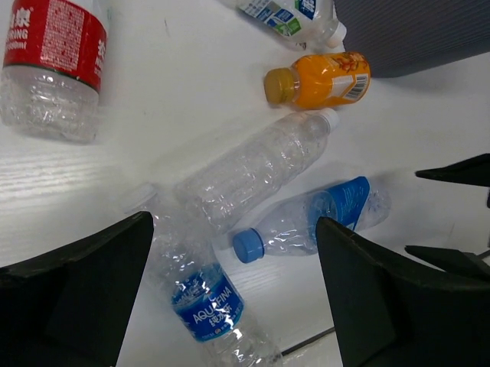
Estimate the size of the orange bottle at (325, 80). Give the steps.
Physical size ≈ 12.4 cm
Opposite edges: (264, 86), (370, 77)
Apparent size = √((370 - 264)² + (86 - 77)²) = 106 px
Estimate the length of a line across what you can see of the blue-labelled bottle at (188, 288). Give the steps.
Physical size ≈ 5.4 cm
Opposite edges: (169, 301), (221, 268)
Apparent size = √((221 - 169)² + (301 - 268)²) = 62 px
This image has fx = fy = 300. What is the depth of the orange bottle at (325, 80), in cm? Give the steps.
Depth = focal length × physical size / apparent size = 300 × 12.4 / 106 = 35.1 cm
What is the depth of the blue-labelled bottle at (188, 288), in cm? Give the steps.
Depth = focal length × physical size / apparent size = 300 × 5.4 / 62 = 26.1 cm
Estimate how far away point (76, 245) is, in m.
0.10
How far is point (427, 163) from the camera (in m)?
0.53
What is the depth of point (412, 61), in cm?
38.7
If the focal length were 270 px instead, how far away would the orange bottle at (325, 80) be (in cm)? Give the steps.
Depth = focal length × physical size / apparent size = 270 × 12.4 / 106 = 31.6 cm
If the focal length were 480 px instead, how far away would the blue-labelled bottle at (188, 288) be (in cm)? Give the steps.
Depth = focal length × physical size / apparent size = 480 × 5.4 / 62 = 41.8 cm
